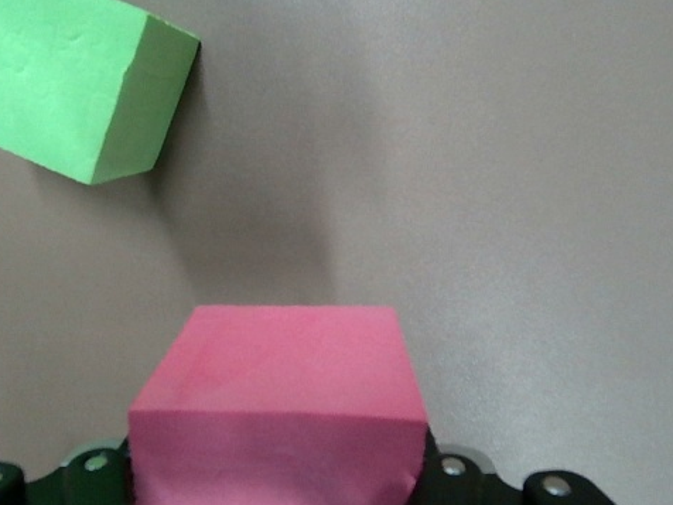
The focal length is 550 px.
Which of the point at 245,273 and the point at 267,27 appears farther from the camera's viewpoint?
the point at 245,273

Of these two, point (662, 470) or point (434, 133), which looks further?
point (662, 470)

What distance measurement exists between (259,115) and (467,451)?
0.597ft

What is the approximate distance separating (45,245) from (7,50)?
0.340 feet

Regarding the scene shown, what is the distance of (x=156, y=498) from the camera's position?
4.54 inches

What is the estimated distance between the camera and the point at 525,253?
24.0cm

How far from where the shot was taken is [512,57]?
0.727ft

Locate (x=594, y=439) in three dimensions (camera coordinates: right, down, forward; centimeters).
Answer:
(11.9, 8.6, 26.0)

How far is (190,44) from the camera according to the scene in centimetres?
21.5

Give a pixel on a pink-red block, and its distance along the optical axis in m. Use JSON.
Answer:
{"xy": [277, 430], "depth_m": 0.113}

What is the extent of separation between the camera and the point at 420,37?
0.221 metres

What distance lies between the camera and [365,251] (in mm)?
243

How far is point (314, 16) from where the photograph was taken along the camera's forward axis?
0.221 metres

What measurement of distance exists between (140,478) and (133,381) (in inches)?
6.24

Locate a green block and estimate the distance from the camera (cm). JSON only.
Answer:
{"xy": [58, 70], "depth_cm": 17.0}

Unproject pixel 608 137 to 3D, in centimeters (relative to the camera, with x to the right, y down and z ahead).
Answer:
(11.3, -4.8, 22.8)

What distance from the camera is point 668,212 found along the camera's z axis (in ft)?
0.768

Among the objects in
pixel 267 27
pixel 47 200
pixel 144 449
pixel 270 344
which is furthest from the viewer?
pixel 47 200

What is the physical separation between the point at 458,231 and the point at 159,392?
156 millimetres
